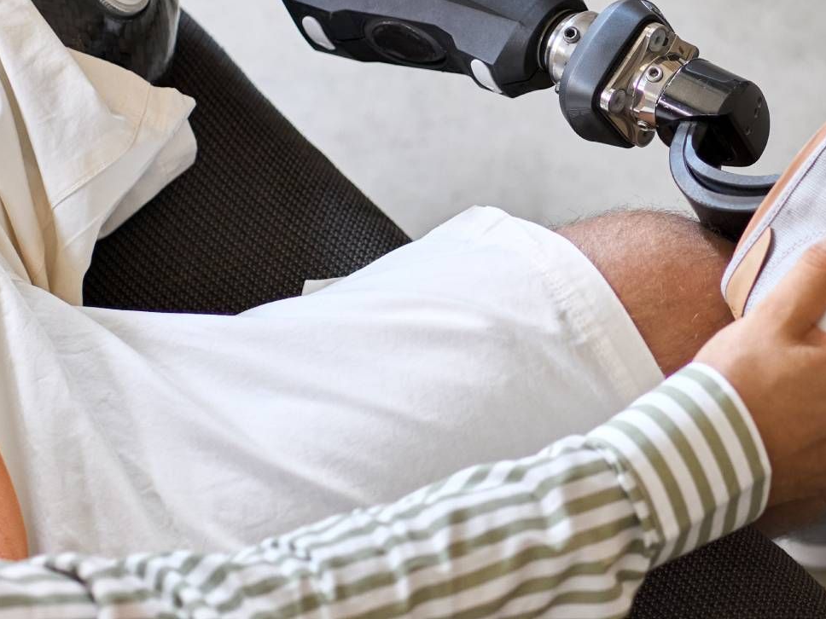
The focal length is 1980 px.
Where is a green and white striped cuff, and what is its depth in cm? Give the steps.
Position in the image: (689, 460)
Edge pixels: (674, 375), (702, 544)
Size in pixels = √((702 - 674)² + (544 - 375)²) = 171 px
True size ≈ 7.6 cm
Distance = focal length × true size / size in pixels = 1980 × 7.6 / 171 = 88.0 cm
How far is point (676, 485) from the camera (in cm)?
87.0
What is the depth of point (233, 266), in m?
1.081
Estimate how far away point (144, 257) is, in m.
1.074
